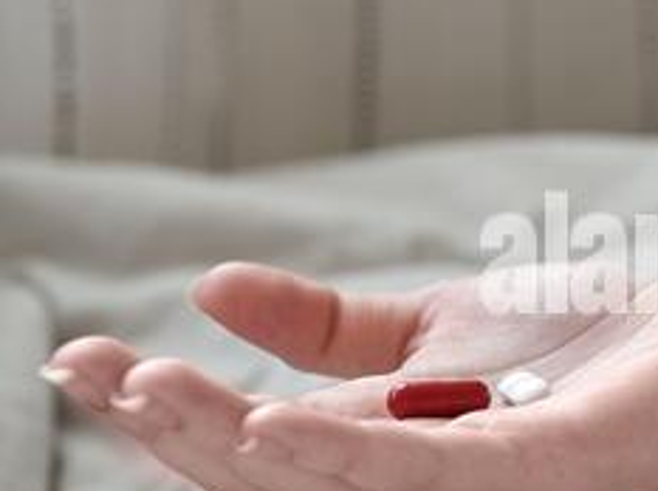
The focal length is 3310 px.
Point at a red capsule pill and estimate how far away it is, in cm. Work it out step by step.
Location: (439, 399)
Edges: (388, 402), (492, 396)
Size in pixels = √((492 - 388)² + (402 - 396)²) = 104 px
True size ≈ 2.0 cm
Distance from the camera = focal length × true size / size in pixels = 3310 × 2.0 / 104 = 63.7 cm
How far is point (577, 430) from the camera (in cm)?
62.5
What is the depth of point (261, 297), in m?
0.671
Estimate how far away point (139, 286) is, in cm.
93.9
